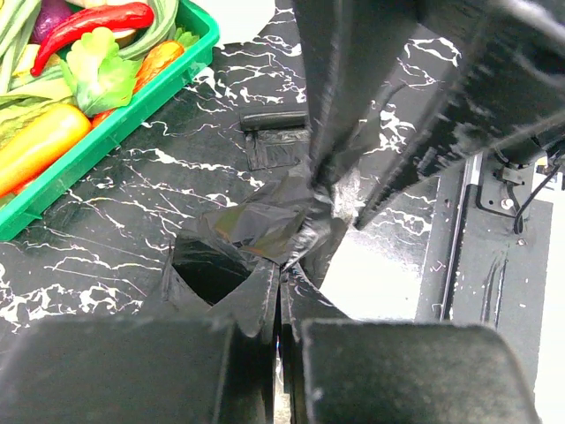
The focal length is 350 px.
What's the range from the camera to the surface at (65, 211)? 0.416 m
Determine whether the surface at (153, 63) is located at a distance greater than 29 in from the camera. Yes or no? no
